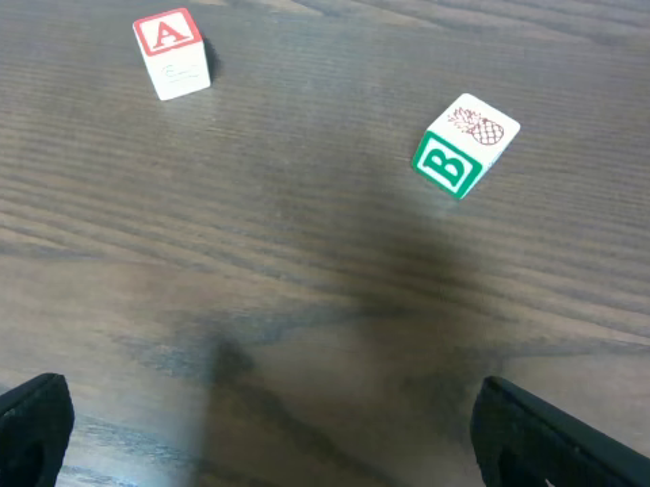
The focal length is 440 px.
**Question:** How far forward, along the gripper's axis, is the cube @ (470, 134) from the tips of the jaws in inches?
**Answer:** 4.8 in more.

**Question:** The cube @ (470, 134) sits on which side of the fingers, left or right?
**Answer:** It's right for the cube @ (470, 134).

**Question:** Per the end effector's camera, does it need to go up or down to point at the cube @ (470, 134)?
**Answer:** Go up to aim at the cube @ (470, 134).

